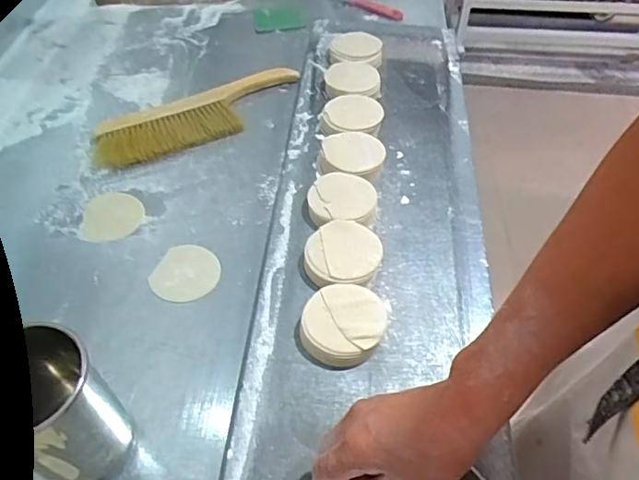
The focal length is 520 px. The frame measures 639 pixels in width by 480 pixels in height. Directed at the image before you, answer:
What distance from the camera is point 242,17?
3.347ft

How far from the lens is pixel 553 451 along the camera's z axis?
0.56 m

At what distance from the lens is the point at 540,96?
2.52 meters

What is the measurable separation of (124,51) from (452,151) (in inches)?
23.58

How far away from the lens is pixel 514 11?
8.144 ft

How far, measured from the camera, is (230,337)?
1.915 ft

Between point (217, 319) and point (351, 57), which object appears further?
point (351, 57)

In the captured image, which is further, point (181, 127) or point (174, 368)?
point (181, 127)

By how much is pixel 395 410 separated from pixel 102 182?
53.6cm

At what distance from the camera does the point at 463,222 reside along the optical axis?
673 millimetres

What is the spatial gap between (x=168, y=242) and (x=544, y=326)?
18.37 inches

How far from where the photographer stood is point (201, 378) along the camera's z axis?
0.55 metres

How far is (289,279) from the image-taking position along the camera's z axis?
2.009 ft

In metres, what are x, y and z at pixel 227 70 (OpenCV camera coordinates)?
(-0.166, -0.305, 0.934)

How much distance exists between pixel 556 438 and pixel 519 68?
2.47 metres

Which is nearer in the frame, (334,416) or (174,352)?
(334,416)

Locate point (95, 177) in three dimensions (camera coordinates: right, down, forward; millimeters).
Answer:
(-316, -88, 730)

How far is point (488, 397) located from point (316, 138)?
20.21 inches

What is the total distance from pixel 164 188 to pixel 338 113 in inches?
10.95

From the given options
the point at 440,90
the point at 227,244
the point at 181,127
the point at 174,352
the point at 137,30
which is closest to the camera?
the point at 174,352

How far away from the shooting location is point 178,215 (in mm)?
689

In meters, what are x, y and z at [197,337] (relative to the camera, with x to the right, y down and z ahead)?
(-0.137, 0.109, 0.582)

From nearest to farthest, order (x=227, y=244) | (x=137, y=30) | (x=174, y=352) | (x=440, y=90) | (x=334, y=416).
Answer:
(x=334, y=416) < (x=174, y=352) < (x=227, y=244) < (x=440, y=90) < (x=137, y=30)
